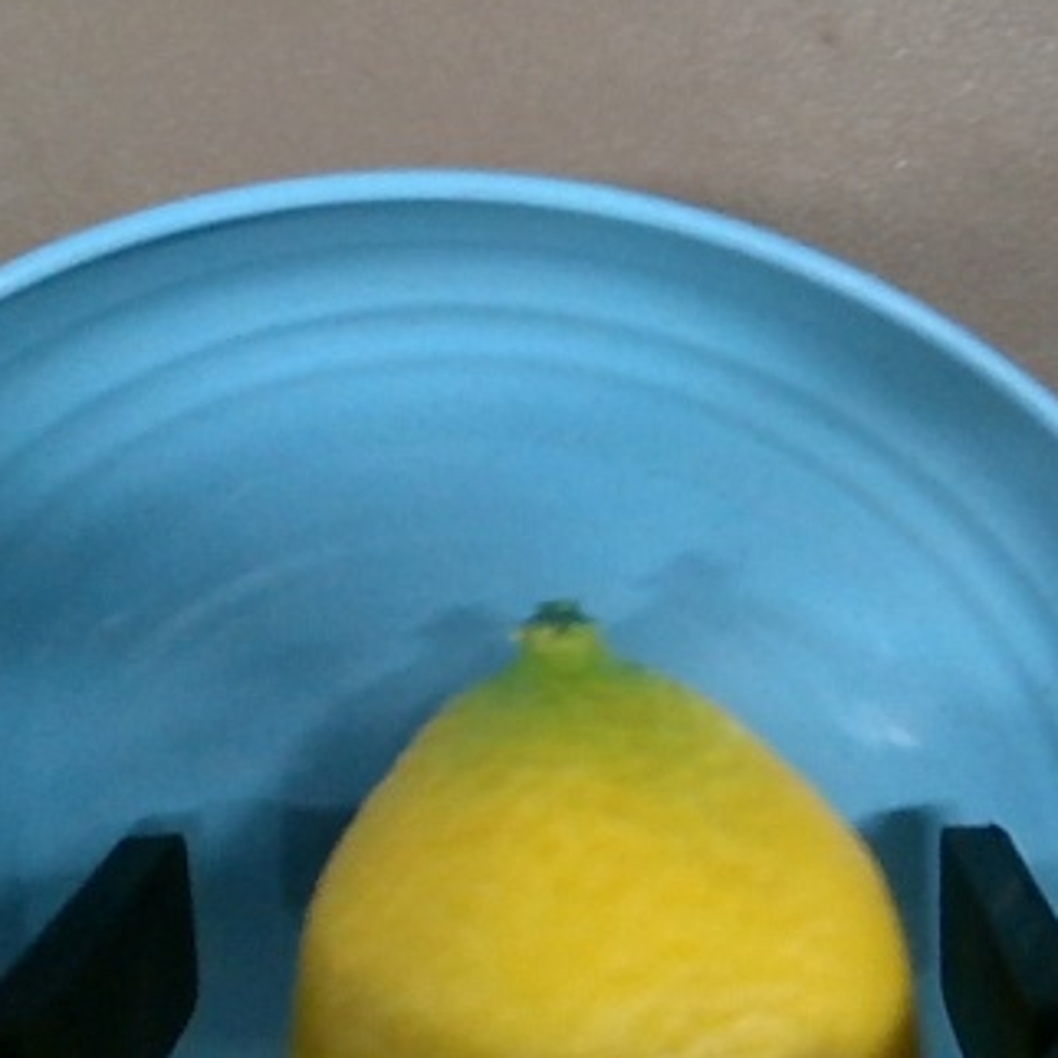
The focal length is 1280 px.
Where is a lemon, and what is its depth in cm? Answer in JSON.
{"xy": [609, 931], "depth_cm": 10.4}
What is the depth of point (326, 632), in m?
0.15
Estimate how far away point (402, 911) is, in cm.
11.0
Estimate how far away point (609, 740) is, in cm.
11.7
